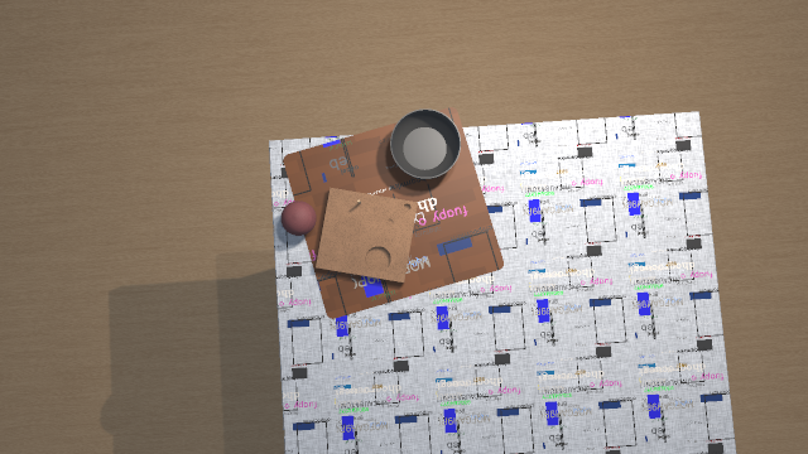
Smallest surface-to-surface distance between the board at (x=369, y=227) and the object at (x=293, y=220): 0.6in
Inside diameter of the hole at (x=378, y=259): 1.9in
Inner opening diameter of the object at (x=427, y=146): 5.1in
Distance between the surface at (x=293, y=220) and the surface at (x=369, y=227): 5.7in
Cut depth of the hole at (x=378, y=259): 0.4in
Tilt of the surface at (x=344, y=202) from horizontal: 0 degrees
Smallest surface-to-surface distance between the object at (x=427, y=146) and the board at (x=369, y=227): 1.8in
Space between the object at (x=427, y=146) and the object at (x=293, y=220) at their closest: 7.1in
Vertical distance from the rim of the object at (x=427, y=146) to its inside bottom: 1.8in
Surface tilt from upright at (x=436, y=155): 89 degrees
